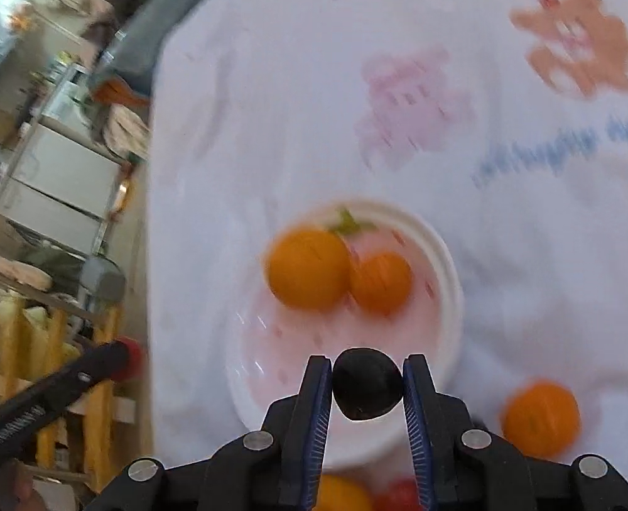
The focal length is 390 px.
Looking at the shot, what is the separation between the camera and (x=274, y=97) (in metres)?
0.45

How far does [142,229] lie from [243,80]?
166.7 centimetres

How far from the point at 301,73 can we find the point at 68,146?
2.53m

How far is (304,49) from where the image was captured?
0.45m

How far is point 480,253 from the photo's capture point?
232 millimetres

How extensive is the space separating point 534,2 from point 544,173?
200 millimetres

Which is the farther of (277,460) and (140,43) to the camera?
(140,43)

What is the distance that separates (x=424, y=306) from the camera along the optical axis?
0.25 meters

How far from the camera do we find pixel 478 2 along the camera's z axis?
1.017 ft

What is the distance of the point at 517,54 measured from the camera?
259mm

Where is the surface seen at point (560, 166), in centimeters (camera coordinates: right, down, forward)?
(15.8, -6.1, 21.1)

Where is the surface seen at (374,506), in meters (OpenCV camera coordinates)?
(0.032, 0.154, 0.199)

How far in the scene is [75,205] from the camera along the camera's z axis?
2.21 meters

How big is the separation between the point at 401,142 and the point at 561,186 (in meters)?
0.14

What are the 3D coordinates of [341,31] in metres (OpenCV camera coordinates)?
(0.026, -0.277, 0.422)

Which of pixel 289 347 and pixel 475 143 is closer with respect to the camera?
pixel 475 143

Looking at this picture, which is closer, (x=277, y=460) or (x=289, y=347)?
(x=277, y=460)

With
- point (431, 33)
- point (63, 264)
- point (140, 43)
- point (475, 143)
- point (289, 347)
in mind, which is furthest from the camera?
point (63, 264)

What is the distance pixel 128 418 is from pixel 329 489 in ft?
4.89

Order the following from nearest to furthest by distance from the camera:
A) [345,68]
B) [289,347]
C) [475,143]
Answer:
[475,143], [289,347], [345,68]

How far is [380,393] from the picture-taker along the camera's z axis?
0.376 ft

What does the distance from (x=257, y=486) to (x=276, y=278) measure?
0.704 feet

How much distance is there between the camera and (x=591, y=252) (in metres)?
0.18
